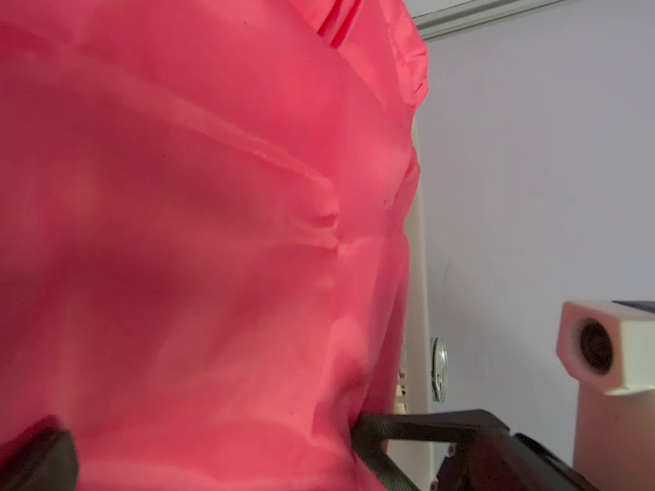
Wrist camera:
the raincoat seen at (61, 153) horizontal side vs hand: left
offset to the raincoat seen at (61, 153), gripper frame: left: 0.046 m, up: 0.054 m, forward: 0.024 m
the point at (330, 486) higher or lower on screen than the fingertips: lower
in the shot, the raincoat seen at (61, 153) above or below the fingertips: above
